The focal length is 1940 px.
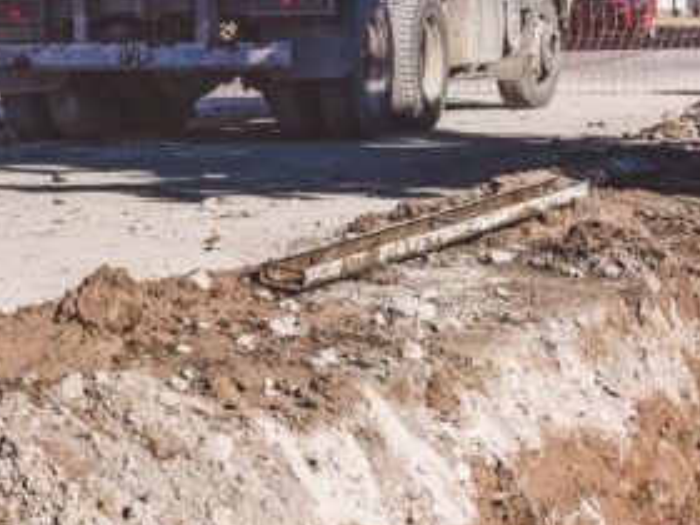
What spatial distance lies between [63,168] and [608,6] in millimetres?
33447

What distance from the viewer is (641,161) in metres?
11.0

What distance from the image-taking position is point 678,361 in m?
7.23

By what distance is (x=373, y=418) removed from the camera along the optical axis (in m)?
5.08

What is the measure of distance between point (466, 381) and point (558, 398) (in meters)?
0.55

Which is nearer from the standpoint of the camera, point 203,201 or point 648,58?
point 203,201

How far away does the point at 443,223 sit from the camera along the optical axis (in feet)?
26.6

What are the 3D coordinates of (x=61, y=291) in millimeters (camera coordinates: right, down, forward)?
(-1094, 106, 7459)

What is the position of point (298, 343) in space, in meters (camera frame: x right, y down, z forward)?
(-0.15, 0.24, 5.75)

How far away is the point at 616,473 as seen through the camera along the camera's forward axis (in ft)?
20.0

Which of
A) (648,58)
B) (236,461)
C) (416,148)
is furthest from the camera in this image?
(648,58)

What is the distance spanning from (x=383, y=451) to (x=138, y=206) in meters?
5.60

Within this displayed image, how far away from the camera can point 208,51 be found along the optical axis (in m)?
14.4

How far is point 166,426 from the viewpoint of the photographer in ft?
15.1

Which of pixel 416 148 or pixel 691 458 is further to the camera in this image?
pixel 416 148

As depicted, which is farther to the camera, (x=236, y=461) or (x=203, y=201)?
(x=203, y=201)

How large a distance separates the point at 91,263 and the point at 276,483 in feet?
12.8

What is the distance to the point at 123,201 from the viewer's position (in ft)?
35.0

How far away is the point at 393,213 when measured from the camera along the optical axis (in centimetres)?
893

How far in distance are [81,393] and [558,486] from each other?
5.18 ft

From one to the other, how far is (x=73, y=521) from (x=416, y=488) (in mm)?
1204

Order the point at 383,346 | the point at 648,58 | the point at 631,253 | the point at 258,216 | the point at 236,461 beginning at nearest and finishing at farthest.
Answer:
the point at 236,461, the point at 383,346, the point at 631,253, the point at 258,216, the point at 648,58

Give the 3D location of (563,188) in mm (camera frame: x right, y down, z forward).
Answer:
(1034, -355, 9347)
